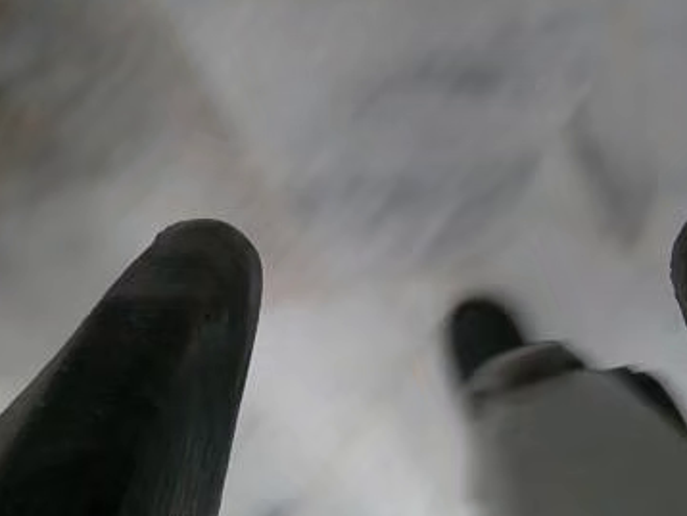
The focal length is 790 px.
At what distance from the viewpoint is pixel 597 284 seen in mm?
625

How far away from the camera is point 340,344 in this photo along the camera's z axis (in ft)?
2.124

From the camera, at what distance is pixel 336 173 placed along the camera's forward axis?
631mm

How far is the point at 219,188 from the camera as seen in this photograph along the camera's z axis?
641 mm

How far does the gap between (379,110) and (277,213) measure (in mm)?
117

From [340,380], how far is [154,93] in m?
0.277

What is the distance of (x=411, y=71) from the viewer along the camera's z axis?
61.6 centimetres

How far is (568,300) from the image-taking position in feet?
2.061

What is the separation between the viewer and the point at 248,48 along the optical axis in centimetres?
62.5

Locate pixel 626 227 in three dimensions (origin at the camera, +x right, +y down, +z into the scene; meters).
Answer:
(0.231, -0.025, 0.617)

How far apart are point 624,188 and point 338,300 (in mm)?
250

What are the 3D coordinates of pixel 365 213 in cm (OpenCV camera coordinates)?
(1.9, -3.6, 63.3)

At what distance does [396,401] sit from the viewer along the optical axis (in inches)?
25.56

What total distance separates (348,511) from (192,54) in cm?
39.5

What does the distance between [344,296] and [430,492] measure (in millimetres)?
179

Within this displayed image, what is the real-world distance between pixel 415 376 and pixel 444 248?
109mm

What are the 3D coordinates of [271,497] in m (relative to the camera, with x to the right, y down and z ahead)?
(-0.058, 0.199, 0.666)

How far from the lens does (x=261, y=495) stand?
26.26 inches
